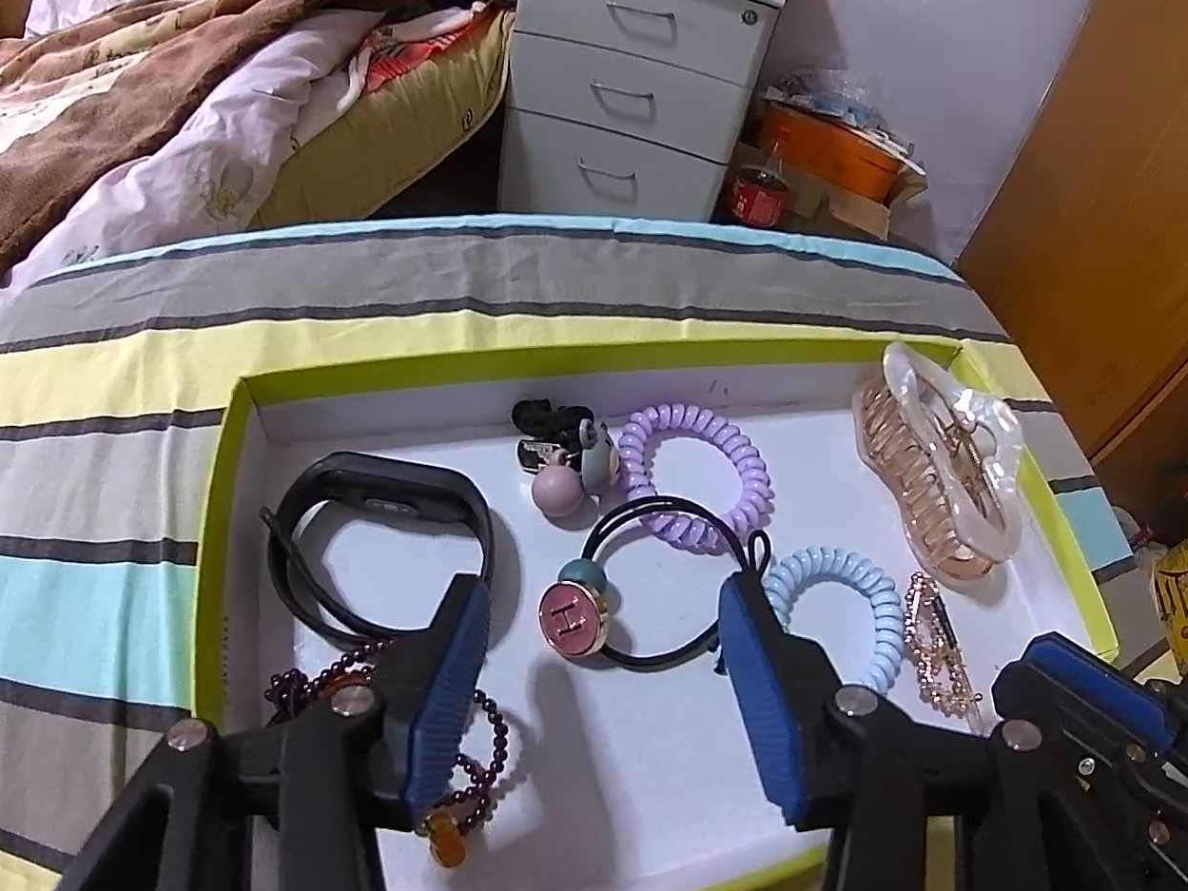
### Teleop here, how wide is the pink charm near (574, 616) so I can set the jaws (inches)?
0.7 in.

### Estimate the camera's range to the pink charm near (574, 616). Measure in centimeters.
14.6 cm.

